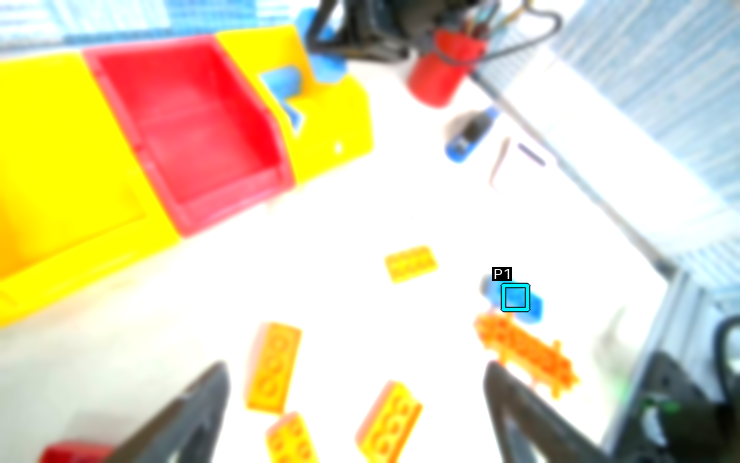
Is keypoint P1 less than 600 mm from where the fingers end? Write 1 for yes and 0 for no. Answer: 1
